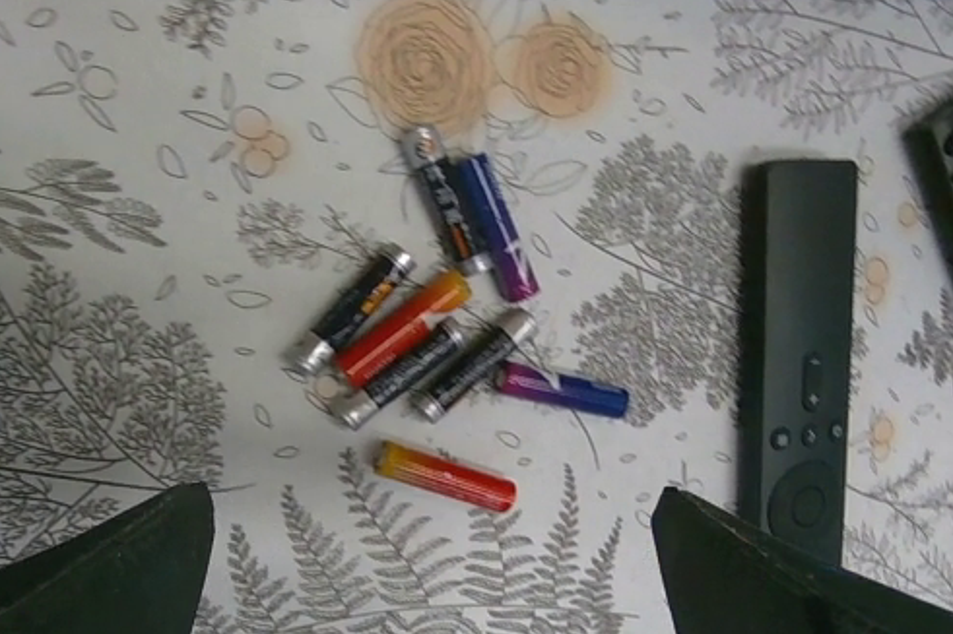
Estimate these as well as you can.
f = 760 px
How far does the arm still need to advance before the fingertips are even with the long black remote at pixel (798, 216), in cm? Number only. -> 12.3
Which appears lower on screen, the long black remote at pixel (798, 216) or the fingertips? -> The fingertips
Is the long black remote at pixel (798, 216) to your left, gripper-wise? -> No
